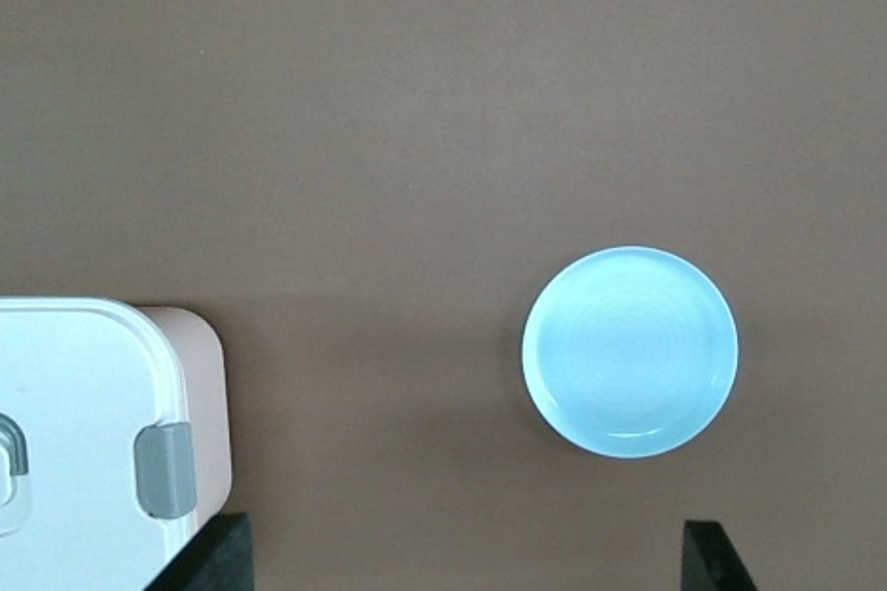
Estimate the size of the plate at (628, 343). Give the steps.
True size ≈ 18.2 cm
Edge pixels: (524, 352), (736, 352)
Size in the image = 736 − 524 = 212 px
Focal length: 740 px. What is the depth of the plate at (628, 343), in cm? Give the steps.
Distance = focal length × true size ÷ size in the image = 740 × 18.2 ÷ 212 = 63.5 cm
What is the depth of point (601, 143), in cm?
63.1
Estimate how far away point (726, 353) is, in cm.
63.1
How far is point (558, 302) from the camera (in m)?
0.632
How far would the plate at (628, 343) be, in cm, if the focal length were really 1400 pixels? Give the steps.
Distance = focal length × true size ÷ size in the image = 1400 × 18.2 ÷ 212 = 120.2 cm
